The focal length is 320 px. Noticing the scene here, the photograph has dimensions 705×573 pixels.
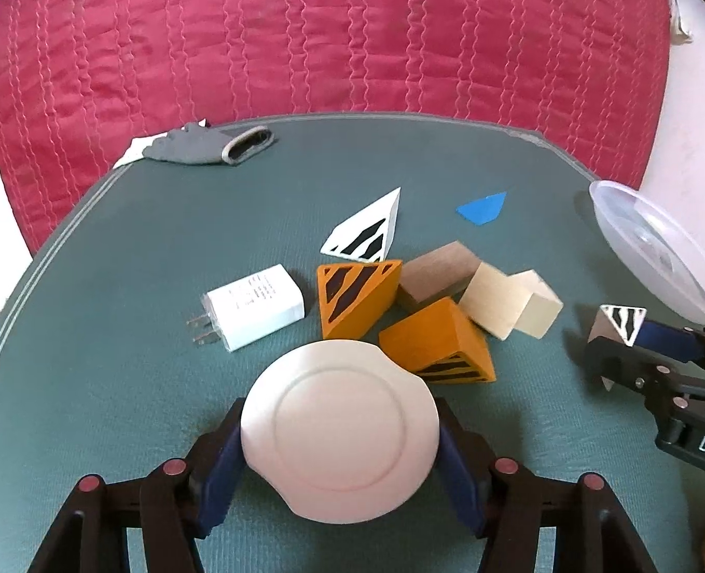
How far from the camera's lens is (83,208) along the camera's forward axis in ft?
0.926

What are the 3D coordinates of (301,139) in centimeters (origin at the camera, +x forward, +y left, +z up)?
(37.6, 6.3, 18.9)

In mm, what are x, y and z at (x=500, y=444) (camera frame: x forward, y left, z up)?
(117, -66, -68)

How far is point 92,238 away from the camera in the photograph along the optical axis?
231mm

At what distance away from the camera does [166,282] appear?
0.186 m

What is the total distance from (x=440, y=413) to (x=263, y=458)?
60mm

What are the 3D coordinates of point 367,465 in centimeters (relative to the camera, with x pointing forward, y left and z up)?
(8.7, -0.5, -5.4)

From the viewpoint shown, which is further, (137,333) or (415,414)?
(137,333)

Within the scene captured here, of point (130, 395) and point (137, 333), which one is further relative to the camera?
point (137, 333)

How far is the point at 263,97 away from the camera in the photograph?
460mm

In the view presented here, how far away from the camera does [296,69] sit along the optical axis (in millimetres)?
440

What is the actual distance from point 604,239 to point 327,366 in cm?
31.2

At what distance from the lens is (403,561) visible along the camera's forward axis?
0.274 feet

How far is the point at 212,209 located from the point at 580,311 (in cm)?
29.4

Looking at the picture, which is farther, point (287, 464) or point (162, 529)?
point (287, 464)

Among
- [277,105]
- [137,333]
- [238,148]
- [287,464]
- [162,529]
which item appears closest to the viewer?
[162,529]

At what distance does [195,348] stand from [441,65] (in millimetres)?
584

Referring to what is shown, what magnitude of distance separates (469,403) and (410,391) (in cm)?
4.9

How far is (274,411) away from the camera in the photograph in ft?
0.314

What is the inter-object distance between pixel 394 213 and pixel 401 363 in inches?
3.60

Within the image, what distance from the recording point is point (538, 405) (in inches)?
5.11

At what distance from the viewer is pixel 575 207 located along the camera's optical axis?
0.957ft

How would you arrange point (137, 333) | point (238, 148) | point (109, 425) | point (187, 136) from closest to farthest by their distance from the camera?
point (109, 425) < point (137, 333) < point (238, 148) < point (187, 136)
